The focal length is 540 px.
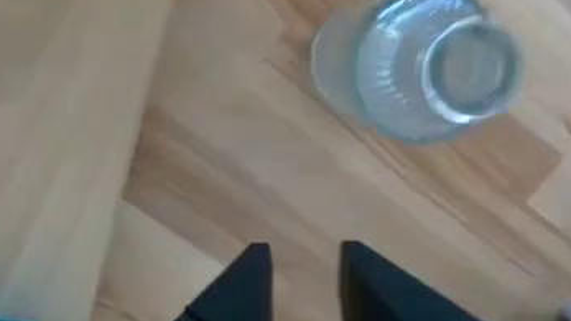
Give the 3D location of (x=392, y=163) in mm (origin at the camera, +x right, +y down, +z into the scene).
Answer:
(59, 2, 301)

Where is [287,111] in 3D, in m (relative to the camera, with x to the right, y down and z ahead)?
(0.000, -0.026, 0.288)

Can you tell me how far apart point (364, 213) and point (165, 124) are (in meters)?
0.122

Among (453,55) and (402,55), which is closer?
(453,55)

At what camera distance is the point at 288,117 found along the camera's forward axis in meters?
0.289

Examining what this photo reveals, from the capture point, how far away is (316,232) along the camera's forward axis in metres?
0.305

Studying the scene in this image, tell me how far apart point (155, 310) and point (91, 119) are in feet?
0.420

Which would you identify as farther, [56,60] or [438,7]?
[56,60]

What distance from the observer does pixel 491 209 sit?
0.314m

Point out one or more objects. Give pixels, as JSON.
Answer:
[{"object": "clear vase", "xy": [422, 61]}]

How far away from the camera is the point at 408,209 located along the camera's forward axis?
1.011 feet

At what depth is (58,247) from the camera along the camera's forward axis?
24.3 cm

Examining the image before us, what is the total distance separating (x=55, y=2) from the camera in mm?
220

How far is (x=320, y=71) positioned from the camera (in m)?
0.271

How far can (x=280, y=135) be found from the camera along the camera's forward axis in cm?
29.0

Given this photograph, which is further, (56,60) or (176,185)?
(176,185)

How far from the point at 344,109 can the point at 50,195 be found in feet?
0.488

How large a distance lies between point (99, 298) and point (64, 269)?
6.0cm
